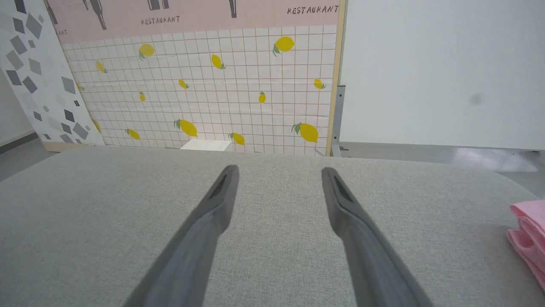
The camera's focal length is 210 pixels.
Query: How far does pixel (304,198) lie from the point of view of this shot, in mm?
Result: 315 mm
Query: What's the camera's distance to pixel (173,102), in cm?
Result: 97.5 cm
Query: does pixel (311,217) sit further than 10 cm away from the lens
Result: yes
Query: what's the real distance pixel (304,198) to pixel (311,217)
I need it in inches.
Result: 1.5 in
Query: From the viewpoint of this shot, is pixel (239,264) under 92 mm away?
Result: no
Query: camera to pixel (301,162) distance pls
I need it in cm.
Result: 41.4 cm
